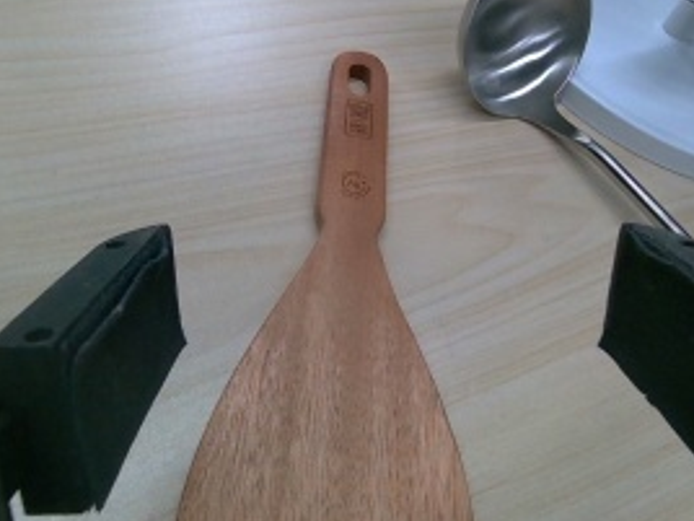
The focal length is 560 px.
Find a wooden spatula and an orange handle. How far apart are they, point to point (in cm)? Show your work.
Wooden spatula: at (327, 454), depth ≈ 14.7 cm
Orange handle: at (353, 146), depth ≈ 20.9 cm
Offset in the image plane ≈ 8.9 cm
Depth offset = 20.9 - 14.7 = 6.2 cm
Distance = √(offset in the image plane² + depth offset²) = √(8.9² + 6.2²) = 10.8 cm
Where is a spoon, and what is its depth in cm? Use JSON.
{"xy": [529, 6], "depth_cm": 23.2}
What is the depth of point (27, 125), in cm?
19.4
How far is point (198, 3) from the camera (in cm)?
25.0
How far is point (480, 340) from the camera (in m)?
0.183
